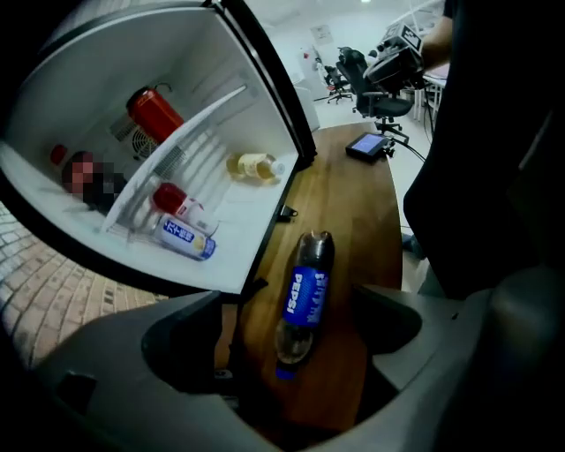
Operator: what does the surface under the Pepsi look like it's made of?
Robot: It looks like wood.
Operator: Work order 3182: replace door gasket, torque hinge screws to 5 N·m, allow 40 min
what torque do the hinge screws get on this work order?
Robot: 5 N·m
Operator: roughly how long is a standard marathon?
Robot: A marathon is about 42.2 km long.
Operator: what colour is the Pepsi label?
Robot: The label is blue.
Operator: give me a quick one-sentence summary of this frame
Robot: A wrist or gripper camera looks down at a Pepsi bottle lying between the gripper jaws, next to an open mini fridge holding several drinks, with office chairs in the background.
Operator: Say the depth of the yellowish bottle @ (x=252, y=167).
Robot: 11.8 in
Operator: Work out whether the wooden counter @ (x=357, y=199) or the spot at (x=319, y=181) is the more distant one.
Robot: The spot at (x=319, y=181)
